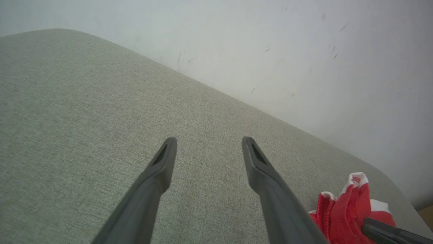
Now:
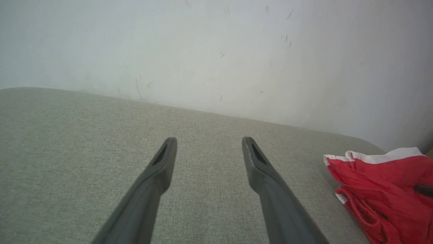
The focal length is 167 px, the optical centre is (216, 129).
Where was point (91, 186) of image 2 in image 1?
[136, 128]
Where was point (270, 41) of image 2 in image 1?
[316, 49]
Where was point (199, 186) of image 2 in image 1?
[222, 156]
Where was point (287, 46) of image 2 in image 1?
[331, 57]
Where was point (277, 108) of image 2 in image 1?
[302, 116]
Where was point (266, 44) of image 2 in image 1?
[311, 50]
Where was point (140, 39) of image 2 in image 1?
[195, 15]
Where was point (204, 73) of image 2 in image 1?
[243, 63]
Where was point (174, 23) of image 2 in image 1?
[231, 8]
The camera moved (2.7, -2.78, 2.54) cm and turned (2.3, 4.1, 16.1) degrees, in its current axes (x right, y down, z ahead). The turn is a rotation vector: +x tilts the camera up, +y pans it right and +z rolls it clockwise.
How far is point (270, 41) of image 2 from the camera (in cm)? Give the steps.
Same point in image 1: (316, 49)
Lens distortion: small
With the camera's turn undone = (316, 49) rotated by (-2.3, -4.1, -16.1) degrees = (275, 38)
Parallax in x = 275 − 270 = 5 px, too small to triangulate
Depth ≈ 46.2 cm
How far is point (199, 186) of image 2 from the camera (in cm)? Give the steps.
Same point in image 1: (222, 156)
Lens distortion: small
With the camera's turn undone = (222, 156) rotated by (-2.3, -4.1, -16.1) degrees = (218, 162)
Parallax in y = 162 − 186 = -24 px
Pixels from centre = 162 − 129 = 33 px
Depth = (focal length × move down − pixels from centre × move ahead) / parallax = (167 × (-2.78) − 33 × 2.54) / (-24) = (-464.26 − 83.82) / (-24) = -548.08 / (-24) = 22.8 cm
